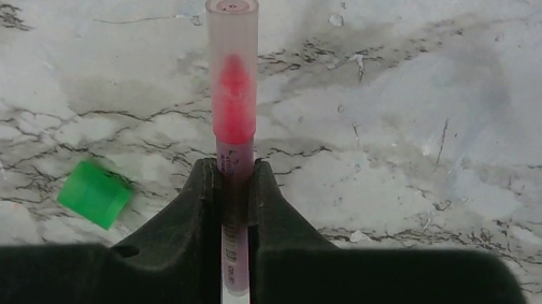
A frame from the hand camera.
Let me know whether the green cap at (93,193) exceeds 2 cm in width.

Yep.

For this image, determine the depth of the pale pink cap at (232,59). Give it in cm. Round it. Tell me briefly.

Roughly 10 cm from the viewpoint.

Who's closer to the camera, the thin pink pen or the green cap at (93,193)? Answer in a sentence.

Pretty sure it's the thin pink pen.

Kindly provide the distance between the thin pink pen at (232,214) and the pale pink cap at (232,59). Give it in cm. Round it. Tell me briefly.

Close to 5 cm.

